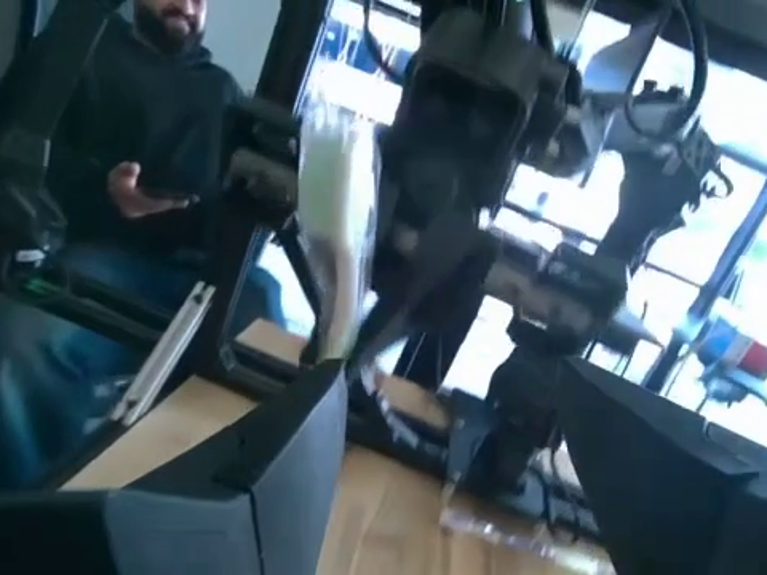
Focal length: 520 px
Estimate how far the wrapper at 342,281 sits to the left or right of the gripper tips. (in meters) Left 0.03 m.
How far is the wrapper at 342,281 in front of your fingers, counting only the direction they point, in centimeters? 7 cm.
